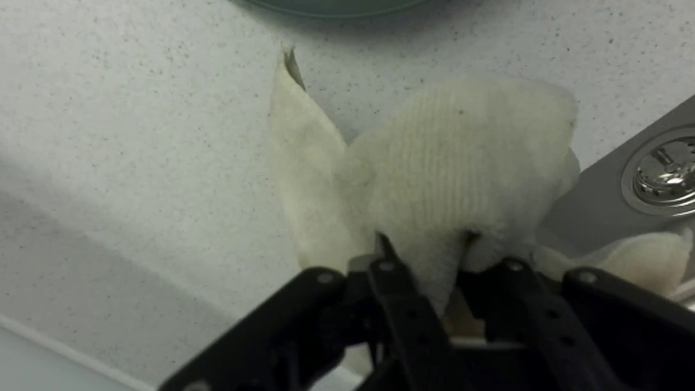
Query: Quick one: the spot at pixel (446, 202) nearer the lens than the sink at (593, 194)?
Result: yes
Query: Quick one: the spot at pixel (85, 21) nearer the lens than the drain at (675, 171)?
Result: yes
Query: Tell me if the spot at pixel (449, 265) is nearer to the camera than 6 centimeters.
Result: no
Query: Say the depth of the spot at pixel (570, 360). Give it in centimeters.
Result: I'd say 8.2 centimeters.
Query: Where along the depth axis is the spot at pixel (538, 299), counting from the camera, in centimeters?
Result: The camera is 10.3 centimeters from the spot at pixel (538, 299).
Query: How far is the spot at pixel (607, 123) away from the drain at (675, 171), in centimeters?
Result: Straight line: 28.4 centimeters.
